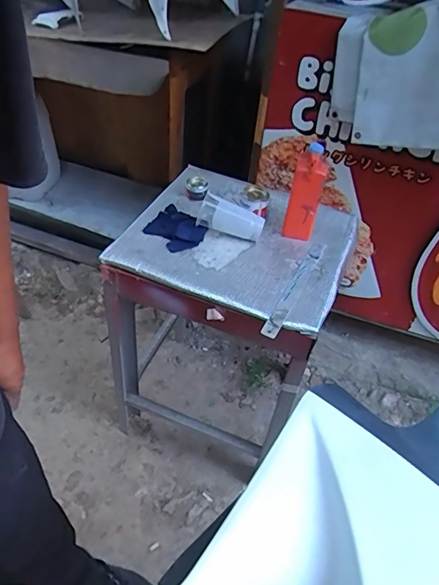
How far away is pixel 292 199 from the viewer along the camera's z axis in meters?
1.07

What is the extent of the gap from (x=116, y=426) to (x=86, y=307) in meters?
0.59

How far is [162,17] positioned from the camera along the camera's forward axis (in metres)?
1.23

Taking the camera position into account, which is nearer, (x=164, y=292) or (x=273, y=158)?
(x=164, y=292)

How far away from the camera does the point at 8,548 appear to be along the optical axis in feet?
2.27

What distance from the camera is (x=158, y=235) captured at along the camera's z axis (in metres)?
1.06

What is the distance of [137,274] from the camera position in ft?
3.23

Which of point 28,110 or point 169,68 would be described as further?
point 169,68

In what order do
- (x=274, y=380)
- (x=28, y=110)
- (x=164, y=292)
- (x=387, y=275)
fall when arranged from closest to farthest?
(x=28, y=110), (x=164, y=292), (x=387, y=275), (x=274, y=380)

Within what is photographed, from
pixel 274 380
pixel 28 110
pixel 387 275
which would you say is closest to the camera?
pixel 28 110

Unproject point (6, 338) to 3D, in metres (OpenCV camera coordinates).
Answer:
(-0.292, 0.064, 0.621)

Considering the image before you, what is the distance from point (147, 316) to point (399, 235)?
0.99 metres

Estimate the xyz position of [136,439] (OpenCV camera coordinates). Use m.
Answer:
(-0.269, 0.475, 1.464)

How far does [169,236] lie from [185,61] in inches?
23.14

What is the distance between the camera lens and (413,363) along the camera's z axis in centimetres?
166.8

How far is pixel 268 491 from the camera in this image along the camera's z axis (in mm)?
580

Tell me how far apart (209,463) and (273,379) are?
1.275 ft

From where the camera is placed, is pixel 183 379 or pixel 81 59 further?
pixel 183 379

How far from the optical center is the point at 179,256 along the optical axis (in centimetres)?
102.9

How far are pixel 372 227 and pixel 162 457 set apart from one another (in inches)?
38.69

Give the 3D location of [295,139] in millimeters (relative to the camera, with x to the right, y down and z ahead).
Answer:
(221, -446, 1317)

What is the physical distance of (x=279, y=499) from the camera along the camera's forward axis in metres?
0.57

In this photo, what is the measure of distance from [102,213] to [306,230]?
1.21m
